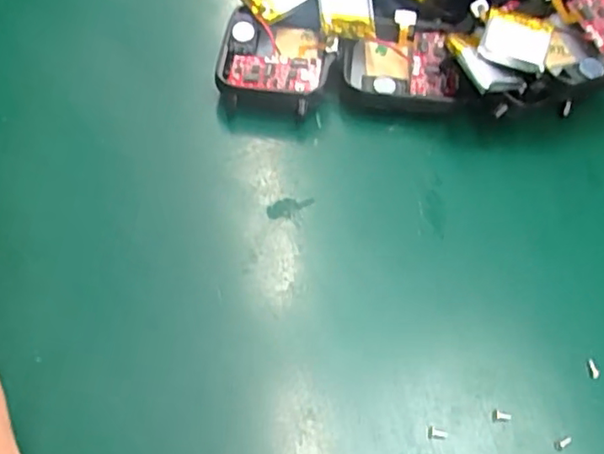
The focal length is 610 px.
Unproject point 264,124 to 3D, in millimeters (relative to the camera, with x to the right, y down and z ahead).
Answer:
(-13, -34, 202)

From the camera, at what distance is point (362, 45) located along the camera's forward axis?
0.697ft

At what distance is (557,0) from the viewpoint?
192 mm

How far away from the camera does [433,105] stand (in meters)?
0.194

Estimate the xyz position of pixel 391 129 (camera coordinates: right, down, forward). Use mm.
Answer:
(29, -32, 199)

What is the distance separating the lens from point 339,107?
0.655 ft

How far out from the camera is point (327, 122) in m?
0.201

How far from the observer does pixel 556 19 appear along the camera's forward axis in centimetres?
19.2

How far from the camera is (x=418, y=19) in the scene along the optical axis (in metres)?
0.210

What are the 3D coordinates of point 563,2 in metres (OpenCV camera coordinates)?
(0.084, -0.072, 0.193)

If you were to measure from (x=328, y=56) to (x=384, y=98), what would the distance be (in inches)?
0.94

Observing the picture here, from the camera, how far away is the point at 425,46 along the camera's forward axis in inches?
8.21

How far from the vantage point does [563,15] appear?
19.3 centimetres
